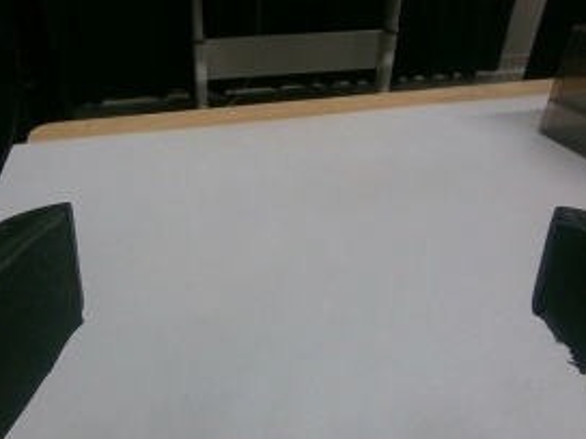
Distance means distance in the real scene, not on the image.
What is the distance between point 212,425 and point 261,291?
0.278 ft

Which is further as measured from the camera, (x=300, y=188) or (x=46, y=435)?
(x=300, y=188)

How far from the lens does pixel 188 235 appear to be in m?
0.31

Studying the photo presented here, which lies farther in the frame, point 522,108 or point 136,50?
point 136,50

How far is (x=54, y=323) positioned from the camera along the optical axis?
79 mm

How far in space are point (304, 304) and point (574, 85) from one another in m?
0.34

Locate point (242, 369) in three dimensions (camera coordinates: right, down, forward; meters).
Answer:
(-0.025, 0.071, 0.224)

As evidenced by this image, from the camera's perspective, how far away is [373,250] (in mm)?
305

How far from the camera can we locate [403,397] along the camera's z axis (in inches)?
8.55

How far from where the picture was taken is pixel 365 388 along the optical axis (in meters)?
0.22

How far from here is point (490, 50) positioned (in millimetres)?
2573

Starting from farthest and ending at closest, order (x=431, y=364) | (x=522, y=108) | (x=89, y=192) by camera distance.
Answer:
(x=522, y=108)
(x=89, y=192)
(x=431, y=364)

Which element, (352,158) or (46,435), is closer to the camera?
(46,435)

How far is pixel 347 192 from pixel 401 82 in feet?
7.60

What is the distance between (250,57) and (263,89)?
0.39 metres

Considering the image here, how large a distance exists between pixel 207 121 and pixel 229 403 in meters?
0.34

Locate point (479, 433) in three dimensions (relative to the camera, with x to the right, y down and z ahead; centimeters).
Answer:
(7.8, 9.0, 20.5)

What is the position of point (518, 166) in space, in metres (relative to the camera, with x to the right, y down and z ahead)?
(0.192, -0.046, 0.411)

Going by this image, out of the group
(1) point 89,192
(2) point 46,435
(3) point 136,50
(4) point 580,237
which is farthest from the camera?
(3) point 136,50

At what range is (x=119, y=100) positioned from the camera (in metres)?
2.06

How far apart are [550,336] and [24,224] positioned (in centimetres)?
25.7

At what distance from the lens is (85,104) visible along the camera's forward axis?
200.9cm

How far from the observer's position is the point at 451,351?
241mm
